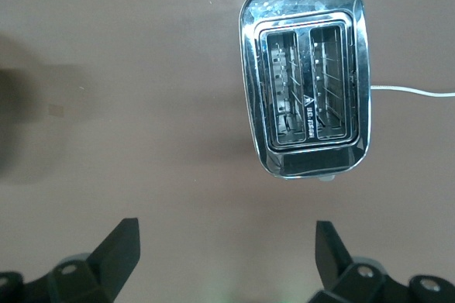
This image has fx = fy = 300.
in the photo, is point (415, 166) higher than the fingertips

Yes

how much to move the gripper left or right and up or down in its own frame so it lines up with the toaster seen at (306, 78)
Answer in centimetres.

8.3 cm to the right, then 8.4 cm up

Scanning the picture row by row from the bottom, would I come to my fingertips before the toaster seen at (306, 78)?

Yes

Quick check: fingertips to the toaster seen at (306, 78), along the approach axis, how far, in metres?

About 0.219 m

